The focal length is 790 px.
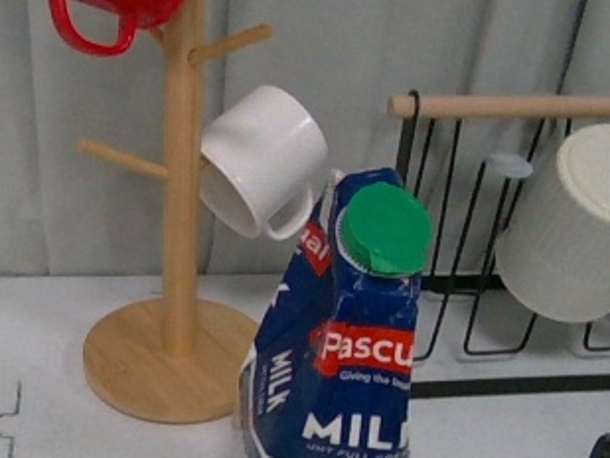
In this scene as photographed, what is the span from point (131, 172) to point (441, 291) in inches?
10.05

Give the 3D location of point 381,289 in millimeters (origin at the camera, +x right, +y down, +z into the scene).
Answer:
(25, 21, 273)

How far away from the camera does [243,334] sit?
535mm

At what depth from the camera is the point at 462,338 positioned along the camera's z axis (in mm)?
577

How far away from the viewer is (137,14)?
0.378 m

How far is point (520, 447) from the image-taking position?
1.597 ft

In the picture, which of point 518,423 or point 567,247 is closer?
point 567,247

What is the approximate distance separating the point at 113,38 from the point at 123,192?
0.150 metres

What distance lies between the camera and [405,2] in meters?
0.529

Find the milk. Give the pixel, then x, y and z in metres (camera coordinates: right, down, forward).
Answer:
[326, 421], at (0.007, 0.069, 0.283)

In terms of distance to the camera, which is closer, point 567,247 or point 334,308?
point 334,308

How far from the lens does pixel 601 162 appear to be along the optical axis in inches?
18.05

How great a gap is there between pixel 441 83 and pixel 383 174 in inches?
11.44

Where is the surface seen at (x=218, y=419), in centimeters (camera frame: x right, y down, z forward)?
(-5.3, 11.6, 47.4)

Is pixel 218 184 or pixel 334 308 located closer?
pixel 334 308

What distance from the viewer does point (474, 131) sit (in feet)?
1.849

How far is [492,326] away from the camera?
59.6 centimetres

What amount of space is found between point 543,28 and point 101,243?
34.0 centimetres
